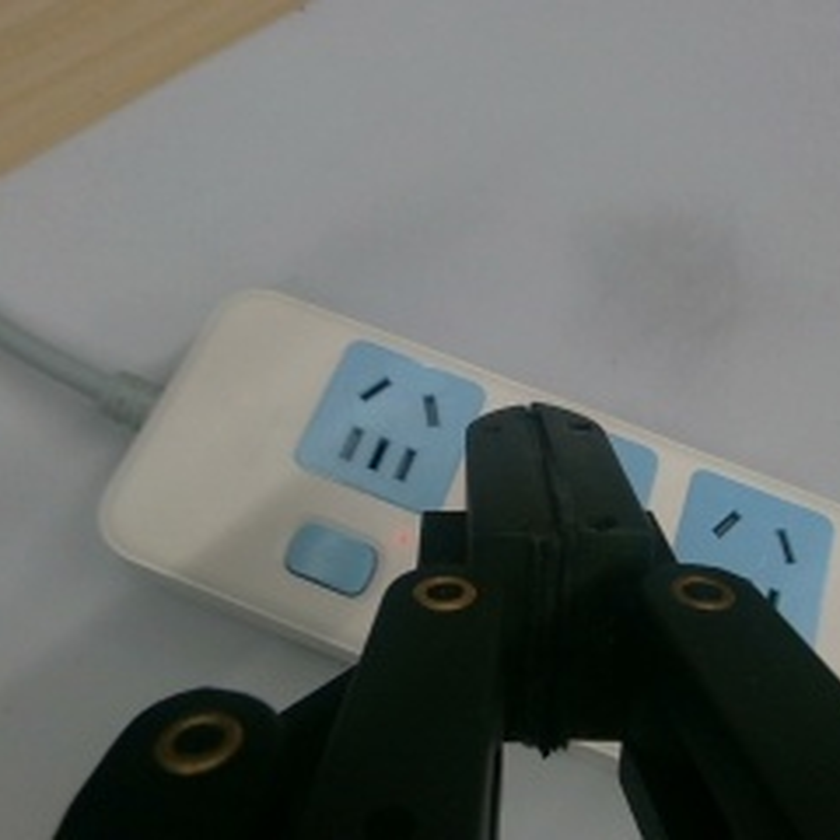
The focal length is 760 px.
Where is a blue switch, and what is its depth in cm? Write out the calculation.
Position in the image: (330, 558)
Edge pixels: (290, 542), (372, 574)
Apparent span = sqrt((372 - 290)^2 + (574 - 542)^2) = 88 px
True span: about 1.8 cm
Depth = focal length * true span / apparent span = 760 * 1.8 / 88 = 15.5 cm
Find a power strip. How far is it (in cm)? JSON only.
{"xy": [295, 453], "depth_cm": 16.5}
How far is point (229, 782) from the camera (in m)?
0.05
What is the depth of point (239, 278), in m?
0.22
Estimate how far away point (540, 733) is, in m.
0.08
